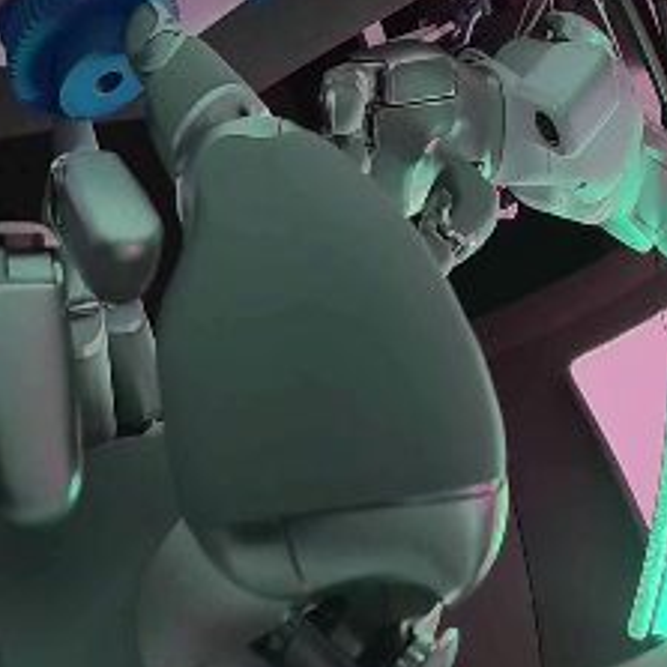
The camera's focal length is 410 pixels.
Operator: Out of the spot at (106,1) and the spot at (279,7), which one is the farther away?
Robot: The spot at (279,7).
Operator: Which is the more faraway one, the spot at (524,369) or the spot at (19,118)?
Robot: The spot at (524,369).
Operator: the depth at the spot at (282,25)?
Robot: 13.0 inches.
